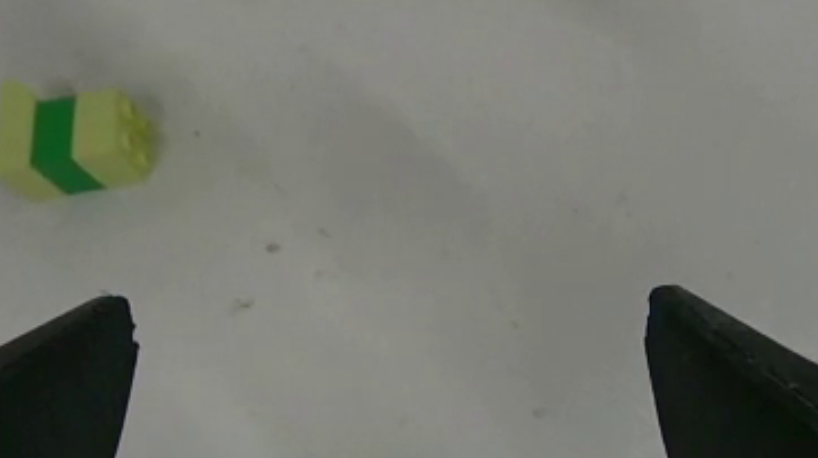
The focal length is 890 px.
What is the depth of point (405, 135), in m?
0.385
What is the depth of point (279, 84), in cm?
40.7
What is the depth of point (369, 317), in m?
0.354
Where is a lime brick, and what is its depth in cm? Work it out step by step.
Pixel: (14, 133)
Endpoints: (1, 88), (31, 198)
Span in pixels = sqrt((31 - 1)^2 + (198 - 88)^2) = 114 px
Actual span ≈ 5.0 cm
Distance = focal length * actual span / span in pixels = 890 * 5.0 / 114 = 39.0 cm
